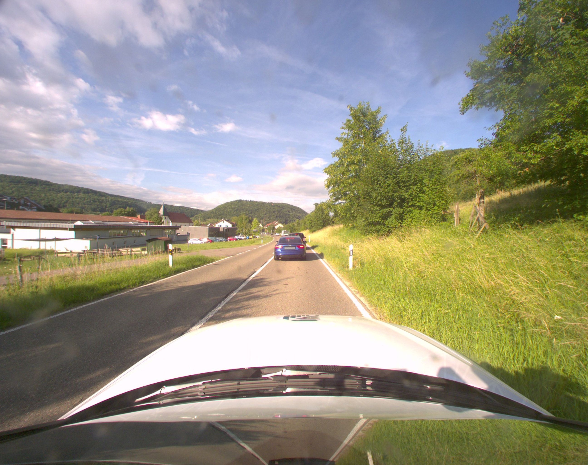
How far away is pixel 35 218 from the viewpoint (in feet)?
162

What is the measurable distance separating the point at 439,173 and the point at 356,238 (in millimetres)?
7645

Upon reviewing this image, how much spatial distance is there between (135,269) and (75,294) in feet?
8.36

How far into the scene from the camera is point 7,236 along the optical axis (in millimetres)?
41791

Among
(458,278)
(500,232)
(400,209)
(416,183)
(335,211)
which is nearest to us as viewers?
(458,278)

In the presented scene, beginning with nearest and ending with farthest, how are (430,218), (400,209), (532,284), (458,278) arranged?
(532,284)
(458,278)
(430,218)
(400,209)

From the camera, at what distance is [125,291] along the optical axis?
5.98m

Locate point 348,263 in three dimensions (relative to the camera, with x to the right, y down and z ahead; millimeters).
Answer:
(2278, 1412, 9893)

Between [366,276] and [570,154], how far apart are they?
550cm

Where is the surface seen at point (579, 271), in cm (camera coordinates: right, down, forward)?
(467, 66, 365)

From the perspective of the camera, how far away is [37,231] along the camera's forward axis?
1639 inches

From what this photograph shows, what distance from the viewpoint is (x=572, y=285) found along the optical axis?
3.42 meters

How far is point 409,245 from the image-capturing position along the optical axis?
813 cm

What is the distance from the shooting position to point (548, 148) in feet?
15.0

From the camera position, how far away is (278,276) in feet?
25.5

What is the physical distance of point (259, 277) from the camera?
25.2 feet

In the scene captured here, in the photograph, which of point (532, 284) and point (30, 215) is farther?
point (30, 215)

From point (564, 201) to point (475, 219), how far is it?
3.09 m

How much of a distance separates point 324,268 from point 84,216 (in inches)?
3378

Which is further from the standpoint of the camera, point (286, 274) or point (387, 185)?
point (387, 185)

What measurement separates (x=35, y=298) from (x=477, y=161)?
1043 centimetres

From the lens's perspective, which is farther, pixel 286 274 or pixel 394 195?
pixel 394 195

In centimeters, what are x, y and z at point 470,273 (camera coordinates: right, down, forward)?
(373, 90, 477)
